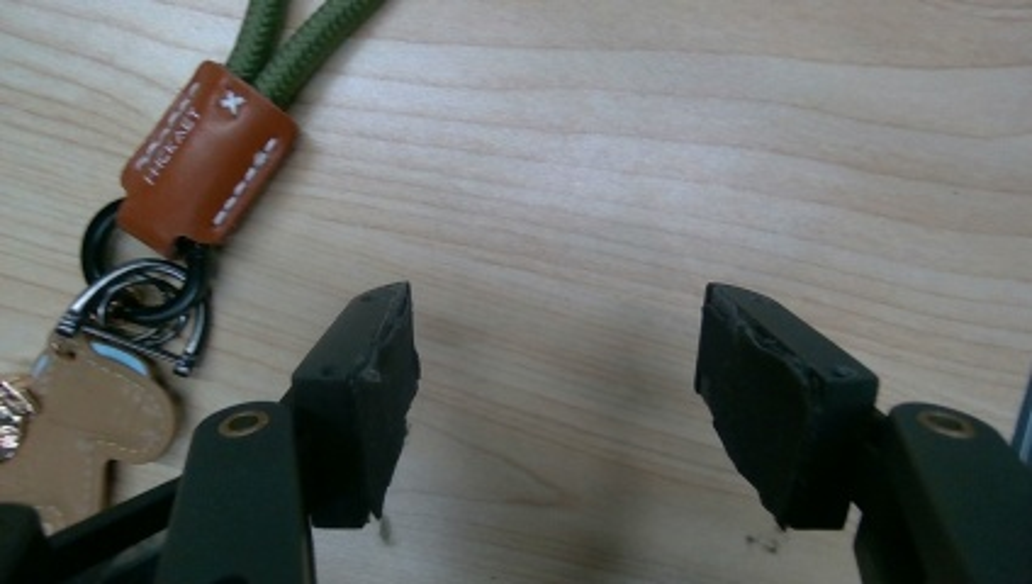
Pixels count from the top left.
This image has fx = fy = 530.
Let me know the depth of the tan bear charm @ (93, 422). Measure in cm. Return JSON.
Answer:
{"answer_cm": 11.4}
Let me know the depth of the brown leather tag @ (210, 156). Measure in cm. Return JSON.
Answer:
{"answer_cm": 10.8}
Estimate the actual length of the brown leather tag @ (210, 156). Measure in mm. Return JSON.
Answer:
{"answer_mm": 38}
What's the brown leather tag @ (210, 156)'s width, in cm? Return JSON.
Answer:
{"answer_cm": 2.4}
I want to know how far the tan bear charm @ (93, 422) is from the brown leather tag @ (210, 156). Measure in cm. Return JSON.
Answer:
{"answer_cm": 6.4}
